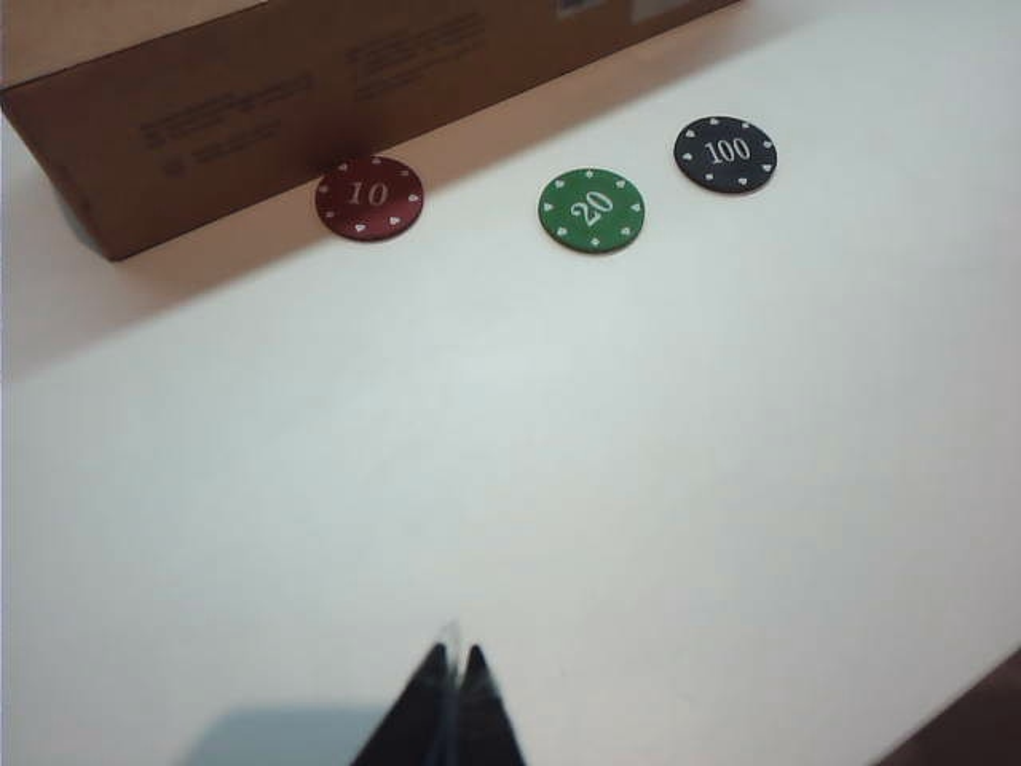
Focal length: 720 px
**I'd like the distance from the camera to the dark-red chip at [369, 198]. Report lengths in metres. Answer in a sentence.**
In camera coordinates, the dark-red chip at [369, 198] has a depth of 0.259 m.

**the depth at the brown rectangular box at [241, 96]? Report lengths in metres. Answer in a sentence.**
The estimated depth of the brown rectangular box at [241, 96] from the camera is 0.226 m.

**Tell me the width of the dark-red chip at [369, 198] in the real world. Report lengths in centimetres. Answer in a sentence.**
Width-wise, the dark-red chip at [369, 198] comes in at 3.8 cm.

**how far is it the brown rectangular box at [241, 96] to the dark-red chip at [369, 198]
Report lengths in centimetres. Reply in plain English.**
Straight-line distance, the brown rectangular box at [241, 96] to the dark-red chip at [369, 198]: 5.2 cm.

